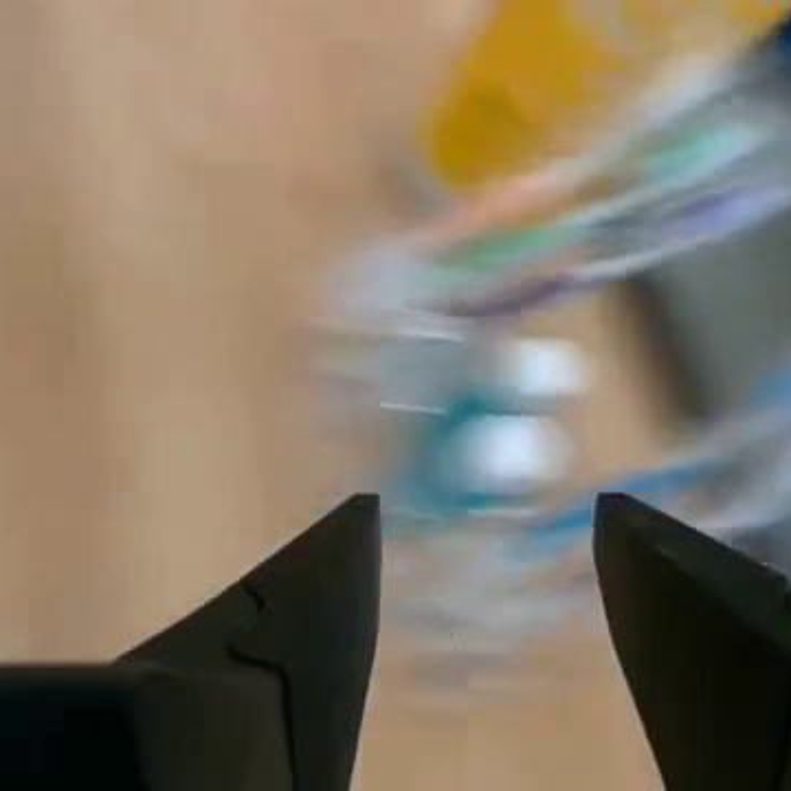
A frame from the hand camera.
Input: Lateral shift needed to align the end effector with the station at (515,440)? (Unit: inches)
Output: right: 0.8 inches
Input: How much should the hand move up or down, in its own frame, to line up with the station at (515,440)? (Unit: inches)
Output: down: 1.5 inches
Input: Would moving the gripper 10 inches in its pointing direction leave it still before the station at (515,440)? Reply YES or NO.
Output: NO
